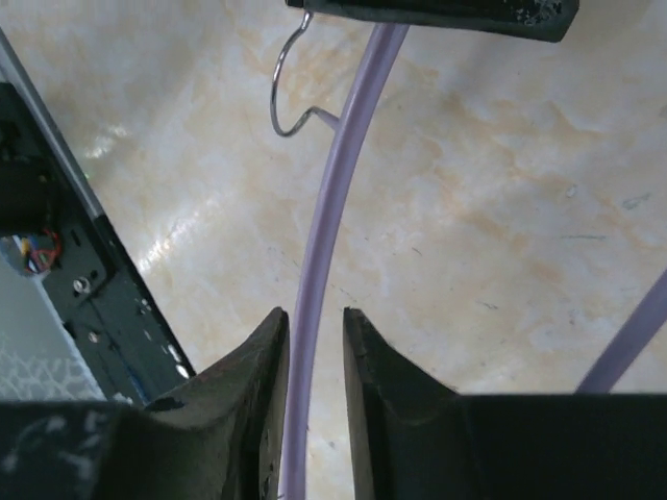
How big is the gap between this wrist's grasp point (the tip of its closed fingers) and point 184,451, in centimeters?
10.3

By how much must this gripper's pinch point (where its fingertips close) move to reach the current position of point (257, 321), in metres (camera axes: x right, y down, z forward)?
(-0.048, 0.028, 0.164)

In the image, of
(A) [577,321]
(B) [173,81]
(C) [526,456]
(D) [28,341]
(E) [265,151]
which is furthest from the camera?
(D) [28,341]

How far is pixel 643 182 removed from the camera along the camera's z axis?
0.192 meters

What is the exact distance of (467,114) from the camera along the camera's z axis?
220 mm

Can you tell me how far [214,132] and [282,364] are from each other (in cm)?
20.8

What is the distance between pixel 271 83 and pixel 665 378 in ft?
0.833

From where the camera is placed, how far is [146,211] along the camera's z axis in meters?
0.344

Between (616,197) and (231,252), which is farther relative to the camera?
(231,252)

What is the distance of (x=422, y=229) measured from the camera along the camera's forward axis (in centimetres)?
24.3

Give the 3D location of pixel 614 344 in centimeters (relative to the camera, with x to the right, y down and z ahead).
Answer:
(12.9, 4.3, 20.6)

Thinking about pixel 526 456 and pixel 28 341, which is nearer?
pixel 526 456

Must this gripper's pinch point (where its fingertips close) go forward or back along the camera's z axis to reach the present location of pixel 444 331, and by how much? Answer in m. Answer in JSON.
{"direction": "forward", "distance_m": 0.101}

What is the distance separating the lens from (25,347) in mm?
464

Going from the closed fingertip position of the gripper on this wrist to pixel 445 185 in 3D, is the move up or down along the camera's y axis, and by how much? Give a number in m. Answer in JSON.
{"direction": "up", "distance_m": 0.054}

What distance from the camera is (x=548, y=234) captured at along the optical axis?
21.4cm

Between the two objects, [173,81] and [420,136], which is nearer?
[420,136]

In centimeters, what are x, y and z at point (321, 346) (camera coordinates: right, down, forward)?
(-0.8, 6.2, 29.2)

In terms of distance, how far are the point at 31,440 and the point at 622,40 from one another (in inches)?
9.11

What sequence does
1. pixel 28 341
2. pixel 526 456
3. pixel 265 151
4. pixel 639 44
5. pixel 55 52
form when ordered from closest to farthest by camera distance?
pixel 526 456, pixel 639 44, pixel 265 151, pixel 55 52, pixel 28 341

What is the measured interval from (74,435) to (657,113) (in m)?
0.227

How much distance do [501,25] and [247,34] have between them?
18.3 cm

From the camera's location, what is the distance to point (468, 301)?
24.0 centimetres

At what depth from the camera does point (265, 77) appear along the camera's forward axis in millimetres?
270

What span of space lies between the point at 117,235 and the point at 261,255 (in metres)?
0.152

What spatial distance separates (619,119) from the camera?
192mm

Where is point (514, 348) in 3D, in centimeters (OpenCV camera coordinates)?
(9.4, 5.1, 23.3)
